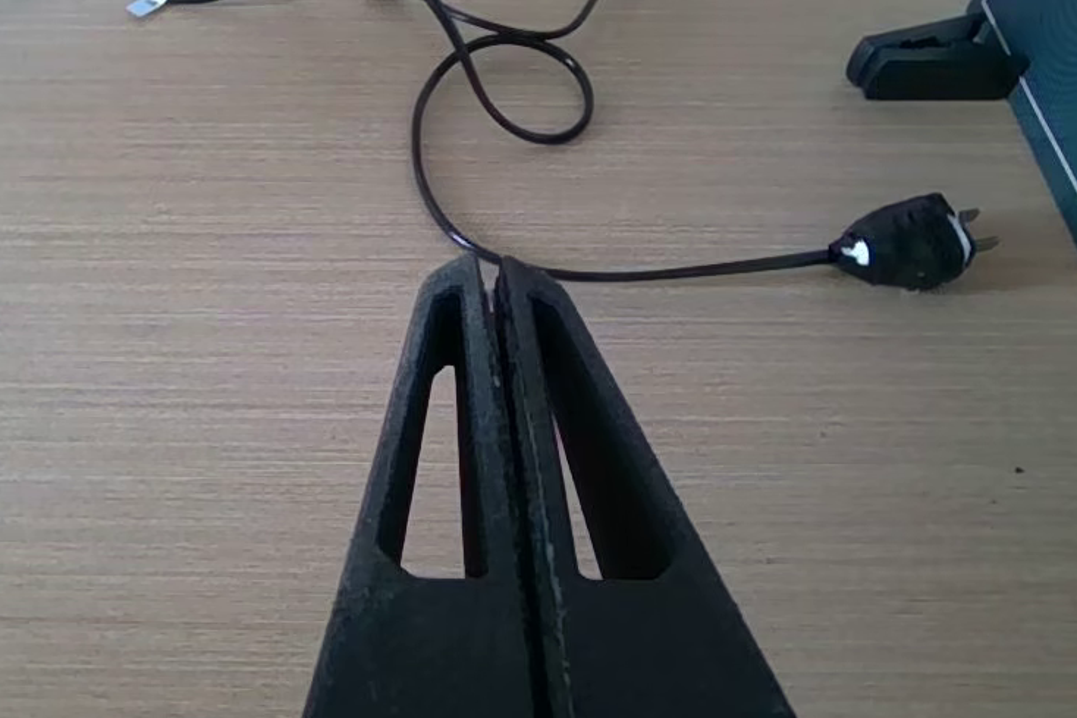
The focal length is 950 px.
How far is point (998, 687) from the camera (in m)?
0.267
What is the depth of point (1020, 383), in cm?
32.3
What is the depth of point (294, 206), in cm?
36.1
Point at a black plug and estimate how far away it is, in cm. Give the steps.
Location: (906, 248)
Edge pixels: (892, 205), (933, 286)
Size in pixels = sqrt((933 - 892)^2 + (286 - 205)^2) = 91 px
True size: about 3.2 cm
Depth = focal length * true size / size in pixels = 950 * 3.2 / 91 = 33.4 cm
